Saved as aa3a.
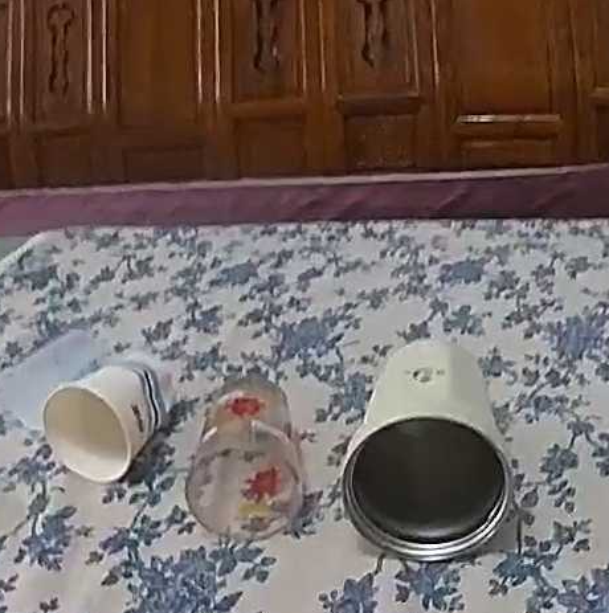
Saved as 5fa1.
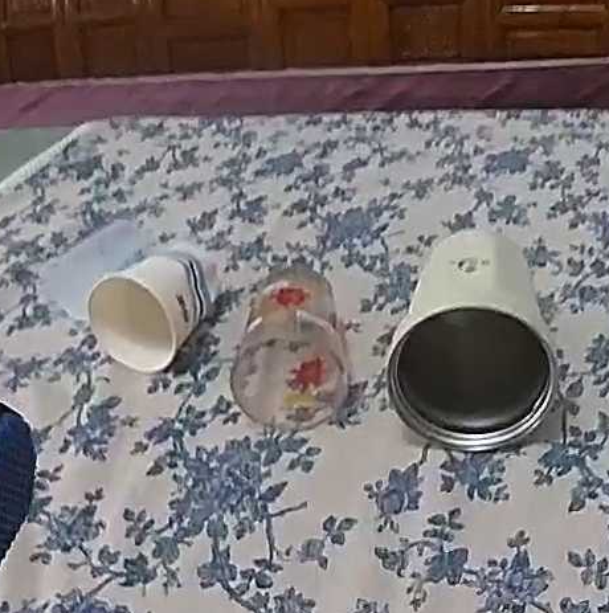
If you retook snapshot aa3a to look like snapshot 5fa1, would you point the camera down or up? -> down
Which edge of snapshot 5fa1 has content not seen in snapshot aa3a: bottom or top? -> bottom
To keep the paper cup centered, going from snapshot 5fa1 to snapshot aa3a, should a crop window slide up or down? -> down
